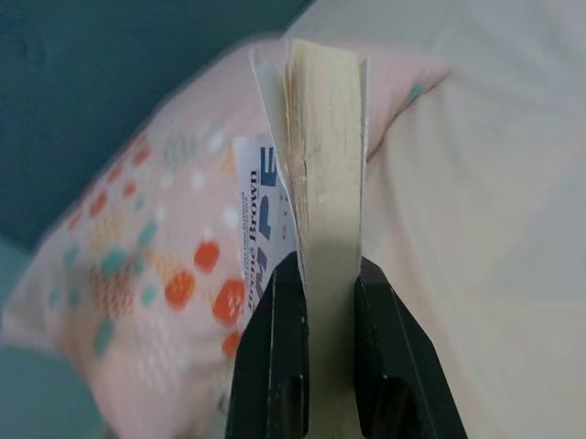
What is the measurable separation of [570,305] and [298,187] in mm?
340

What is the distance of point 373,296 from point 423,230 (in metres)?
0.355

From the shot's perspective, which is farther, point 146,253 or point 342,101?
point 146,253

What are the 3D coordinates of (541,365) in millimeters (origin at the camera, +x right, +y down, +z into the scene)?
(200, 121, 301)

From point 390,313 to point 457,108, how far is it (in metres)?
0.490

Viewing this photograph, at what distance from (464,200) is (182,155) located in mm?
329

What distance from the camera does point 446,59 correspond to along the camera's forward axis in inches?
21.85

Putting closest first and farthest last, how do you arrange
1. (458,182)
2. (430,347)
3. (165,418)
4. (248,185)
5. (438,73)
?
(430,347)
(248,185)
(165,418)
(458,182)
(438,73)

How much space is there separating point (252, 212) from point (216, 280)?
0.605 ft

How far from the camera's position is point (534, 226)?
0.365 meters

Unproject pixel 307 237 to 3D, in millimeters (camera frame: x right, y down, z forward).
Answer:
(3, 5, 80)

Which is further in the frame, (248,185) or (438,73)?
(438,73)

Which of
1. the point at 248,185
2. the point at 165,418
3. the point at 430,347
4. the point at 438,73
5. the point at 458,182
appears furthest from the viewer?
the point at 438,73

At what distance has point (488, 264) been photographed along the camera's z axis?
361 mm

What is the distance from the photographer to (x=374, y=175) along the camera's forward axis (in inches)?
19.09

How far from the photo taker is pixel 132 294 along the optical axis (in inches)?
14.76

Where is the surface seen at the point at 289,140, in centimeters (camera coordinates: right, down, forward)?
(-0.1, -1.8, 8.8)

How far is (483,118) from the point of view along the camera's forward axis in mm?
465

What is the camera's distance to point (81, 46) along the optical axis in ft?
1.763

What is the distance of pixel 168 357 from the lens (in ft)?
1.171

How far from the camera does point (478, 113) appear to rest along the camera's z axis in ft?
1.553

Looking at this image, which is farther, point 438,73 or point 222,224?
point 438,73
